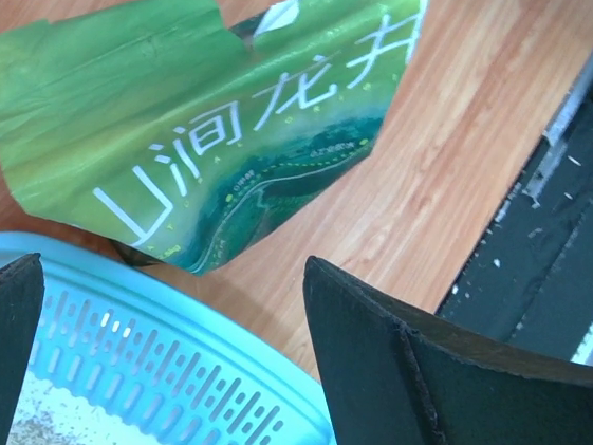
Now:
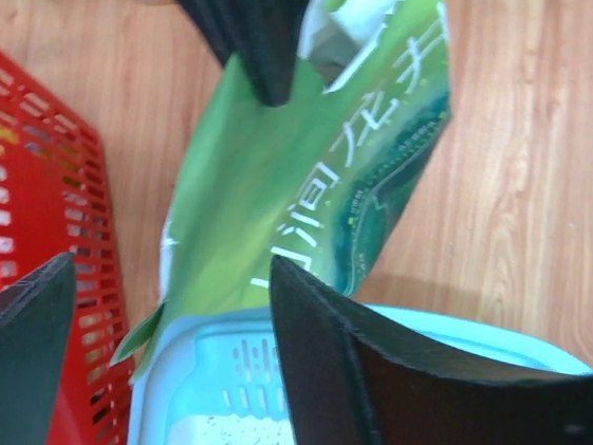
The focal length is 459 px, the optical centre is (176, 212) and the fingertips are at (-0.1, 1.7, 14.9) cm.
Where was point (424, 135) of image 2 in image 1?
[338, 154]
